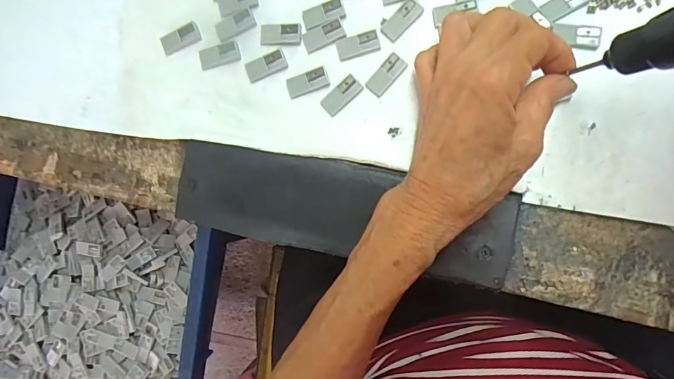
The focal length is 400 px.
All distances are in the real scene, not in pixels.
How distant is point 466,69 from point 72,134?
0.27m

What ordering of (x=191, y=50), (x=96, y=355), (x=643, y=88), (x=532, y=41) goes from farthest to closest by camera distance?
(x=96, y=355) > (x=191, y=50) > (x=643, y=88) > (x=532, y=41)

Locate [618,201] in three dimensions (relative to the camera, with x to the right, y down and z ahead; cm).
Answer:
(16.4, 0.7, 23.5)

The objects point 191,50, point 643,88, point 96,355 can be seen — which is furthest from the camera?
point 96,355

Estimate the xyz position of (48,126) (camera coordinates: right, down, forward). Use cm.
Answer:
(-21.3, -4.6, 29.9)

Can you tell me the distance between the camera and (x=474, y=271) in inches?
9.49

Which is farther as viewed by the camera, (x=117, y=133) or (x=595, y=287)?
(x=117, y=133)

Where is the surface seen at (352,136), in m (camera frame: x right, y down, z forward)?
(0.010, -0.034, 0.262)

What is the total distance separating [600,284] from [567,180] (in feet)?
0.21

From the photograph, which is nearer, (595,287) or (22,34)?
(595,287)

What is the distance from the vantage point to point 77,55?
294mm

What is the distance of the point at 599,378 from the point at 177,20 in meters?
0.36

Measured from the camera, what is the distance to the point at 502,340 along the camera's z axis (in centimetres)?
28.7

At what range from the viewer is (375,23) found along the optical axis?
26.6 centimetres

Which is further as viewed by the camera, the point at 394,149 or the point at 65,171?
the point at 65,171

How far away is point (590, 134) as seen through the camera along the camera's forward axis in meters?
0.24

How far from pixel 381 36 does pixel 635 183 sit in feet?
0.58

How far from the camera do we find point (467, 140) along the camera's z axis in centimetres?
19.0

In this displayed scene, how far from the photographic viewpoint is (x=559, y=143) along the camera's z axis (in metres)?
0.25

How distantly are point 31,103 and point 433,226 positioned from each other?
0.985ft

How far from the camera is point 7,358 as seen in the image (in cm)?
43.6

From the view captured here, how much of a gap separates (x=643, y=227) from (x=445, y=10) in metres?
0.18

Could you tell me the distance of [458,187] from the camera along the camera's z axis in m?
0.19
